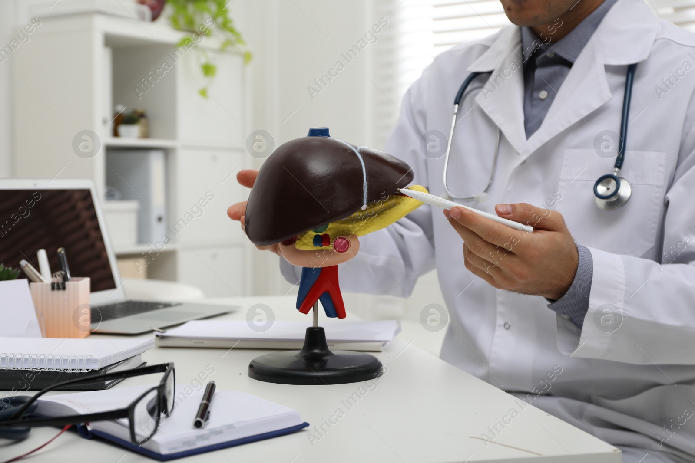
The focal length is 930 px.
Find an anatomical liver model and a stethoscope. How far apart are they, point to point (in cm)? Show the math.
Anatomical liver model: at (324, 238), depth ≈ 106.0 cm
Stethoscope: at (605, 183), depth ≈ 125.6 cm
Difference in the image plane ≈ 38.2 cm
Depth difference = 125.6 − 106.0 = 19.6 cm
Straight-line distance = √(difference in the image plane² + depth difference²) = √(38.2² + 19.6²) = 42.9 cm
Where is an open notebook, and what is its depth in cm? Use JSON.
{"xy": [179, 425], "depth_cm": 87.6}
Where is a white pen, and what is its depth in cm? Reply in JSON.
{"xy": [455, 205], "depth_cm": 101.3}
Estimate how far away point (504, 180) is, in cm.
135.8
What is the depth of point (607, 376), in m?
1.232
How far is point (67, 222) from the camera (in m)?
1.496
